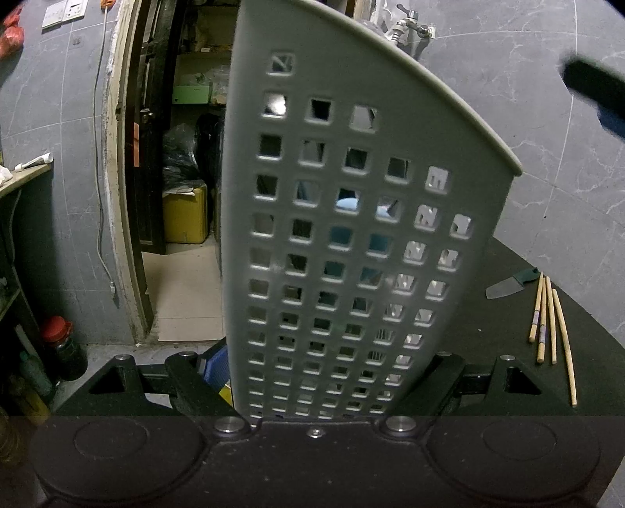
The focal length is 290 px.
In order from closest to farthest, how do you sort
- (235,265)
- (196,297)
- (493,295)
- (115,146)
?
(235,265) → (493,295) → (115,146) → (196,297)

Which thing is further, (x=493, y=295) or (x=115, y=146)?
(x=115, y=146)

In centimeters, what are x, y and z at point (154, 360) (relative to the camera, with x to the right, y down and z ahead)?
(-64.7, 36.2, 102.1)

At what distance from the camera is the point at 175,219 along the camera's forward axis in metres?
1.63

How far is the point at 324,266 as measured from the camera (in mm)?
75

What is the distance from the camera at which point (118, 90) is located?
0.59 meters

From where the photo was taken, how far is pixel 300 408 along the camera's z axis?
0.10 m

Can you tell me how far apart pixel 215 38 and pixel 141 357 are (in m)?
2.01

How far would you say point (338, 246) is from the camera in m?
0.07

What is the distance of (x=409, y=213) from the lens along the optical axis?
64 mm

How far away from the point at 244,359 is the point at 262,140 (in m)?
0.07

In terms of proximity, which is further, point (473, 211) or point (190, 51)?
point (190, 51)

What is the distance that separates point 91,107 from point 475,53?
1028mm

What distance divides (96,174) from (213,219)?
3.678 ft

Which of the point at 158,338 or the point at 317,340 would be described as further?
the point at 158,338

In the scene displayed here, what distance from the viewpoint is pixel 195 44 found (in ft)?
4.61

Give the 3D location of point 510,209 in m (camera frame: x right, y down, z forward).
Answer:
(0.378, -0.118, 0.462)

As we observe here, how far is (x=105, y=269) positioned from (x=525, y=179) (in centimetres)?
121.9

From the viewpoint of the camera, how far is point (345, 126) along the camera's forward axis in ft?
0.18

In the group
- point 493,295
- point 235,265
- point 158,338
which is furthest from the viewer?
point 158,338

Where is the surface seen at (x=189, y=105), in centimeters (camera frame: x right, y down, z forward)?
(-84.9, -112.7, 162.8)

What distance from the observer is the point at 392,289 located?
75mm

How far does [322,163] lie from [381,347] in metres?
0.06
